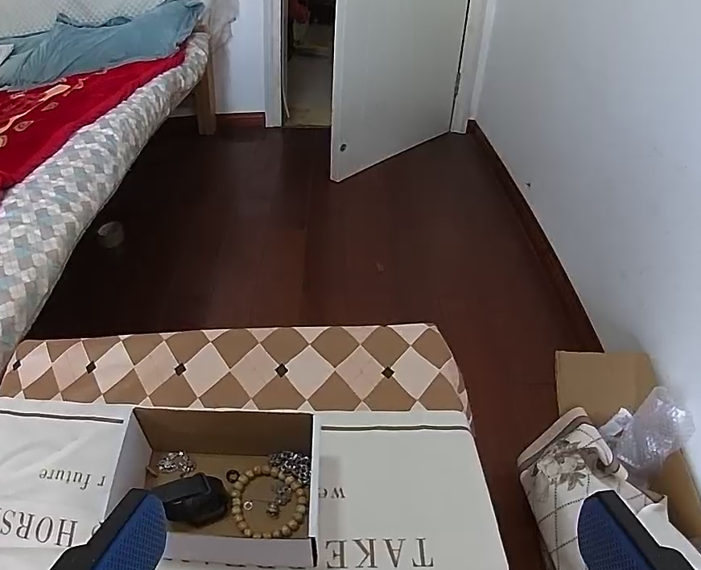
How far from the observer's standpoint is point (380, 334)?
1.976 feet

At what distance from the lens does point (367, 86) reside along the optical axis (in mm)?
1679

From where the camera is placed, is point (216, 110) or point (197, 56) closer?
point (197, 56)

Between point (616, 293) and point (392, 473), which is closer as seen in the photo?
point (392, 473)

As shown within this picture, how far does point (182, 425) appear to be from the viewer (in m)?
0.435

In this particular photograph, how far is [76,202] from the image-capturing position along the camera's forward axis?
879 mm

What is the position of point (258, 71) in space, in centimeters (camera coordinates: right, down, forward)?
(-41.1, -96.6, 206.0)

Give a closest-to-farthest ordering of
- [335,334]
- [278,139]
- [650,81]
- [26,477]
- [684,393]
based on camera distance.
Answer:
[26,477] < [335,334] < [684,393] < [650,81] < [278,139]

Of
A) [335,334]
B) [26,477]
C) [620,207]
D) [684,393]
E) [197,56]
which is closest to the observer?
[26,477]

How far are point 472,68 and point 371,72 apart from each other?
65.9 centimetres

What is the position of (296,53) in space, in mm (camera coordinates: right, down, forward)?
(-397, -1689, 3319)

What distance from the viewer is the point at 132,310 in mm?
1270

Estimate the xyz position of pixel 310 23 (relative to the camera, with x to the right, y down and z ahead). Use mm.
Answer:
(-368, -2320, 3951)

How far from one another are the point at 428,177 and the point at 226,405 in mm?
1551

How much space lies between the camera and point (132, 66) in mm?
1465

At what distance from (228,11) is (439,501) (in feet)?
6.710

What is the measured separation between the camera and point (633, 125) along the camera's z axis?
3.168 ft

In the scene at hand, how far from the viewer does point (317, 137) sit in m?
2.158

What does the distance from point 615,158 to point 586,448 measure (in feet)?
2.366

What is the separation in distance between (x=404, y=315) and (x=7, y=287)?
0.941 metres

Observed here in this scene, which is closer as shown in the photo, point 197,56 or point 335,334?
point 335,334

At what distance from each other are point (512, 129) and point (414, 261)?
73.1 cm

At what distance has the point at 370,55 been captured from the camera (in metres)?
1.601
